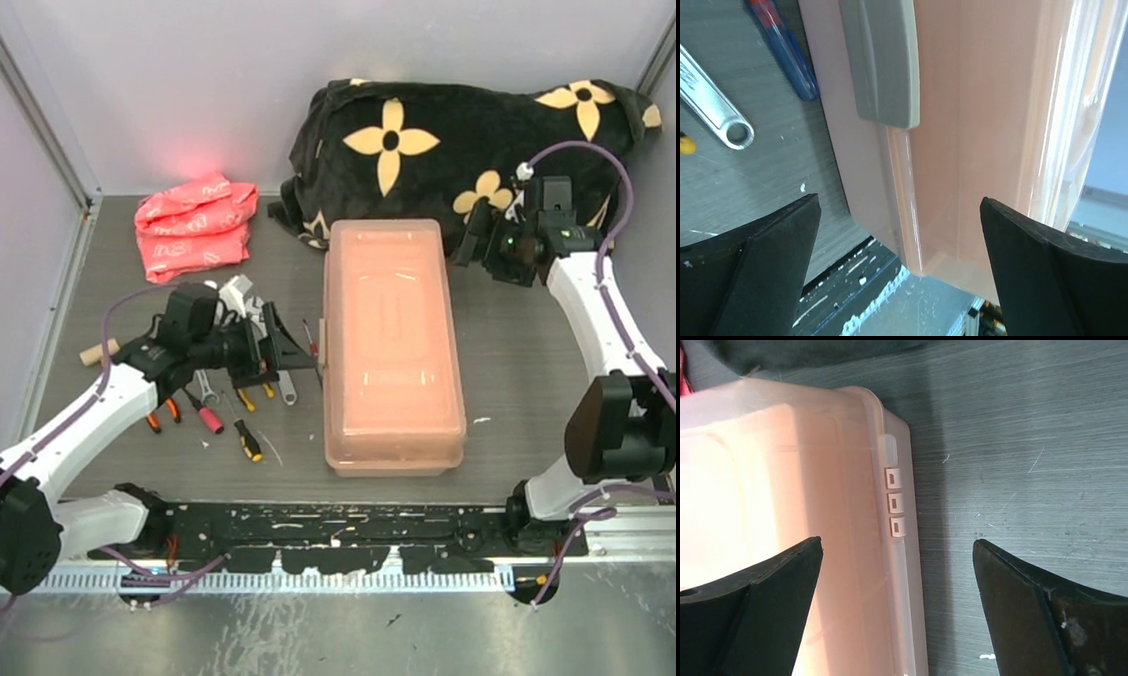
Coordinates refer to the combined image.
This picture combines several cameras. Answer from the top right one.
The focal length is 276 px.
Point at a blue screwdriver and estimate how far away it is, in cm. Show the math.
Location: (785, 50)
Endpoints: (773, 54), (796, 41)
Apparent span = √((796 − 773)² + (54 − 41)²) = 26 px
Physical span ≈ 2.1 cm
Distance = focal length × physical span / apparent span = 276 × 2.1 / 26 = 22.3 cm
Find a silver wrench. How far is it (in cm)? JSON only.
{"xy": [719, 116], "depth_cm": 20.1}
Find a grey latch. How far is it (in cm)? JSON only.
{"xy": [882, 63], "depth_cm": 16.2}
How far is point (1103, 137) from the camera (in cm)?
65.1
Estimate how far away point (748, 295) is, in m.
0.08
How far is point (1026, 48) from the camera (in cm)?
14.9
